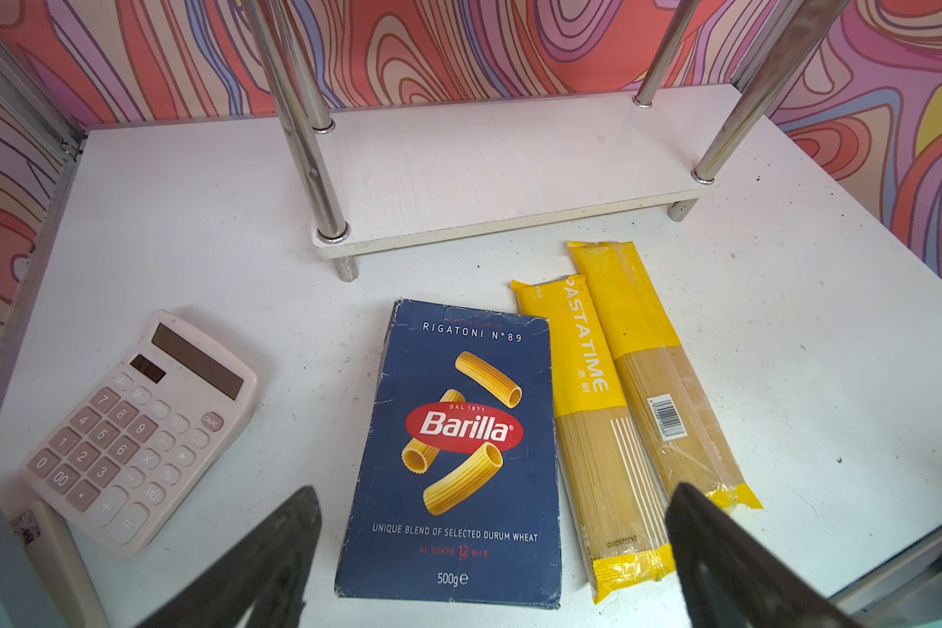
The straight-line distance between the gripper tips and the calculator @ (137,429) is 0.338 m.
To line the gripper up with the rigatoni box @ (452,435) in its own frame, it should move 0.026 m to the left and 0.107 m down.
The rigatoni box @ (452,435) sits 0.259 m from the camera.
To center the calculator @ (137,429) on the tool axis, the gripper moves 0.278 m to the left and 0.118 m down.
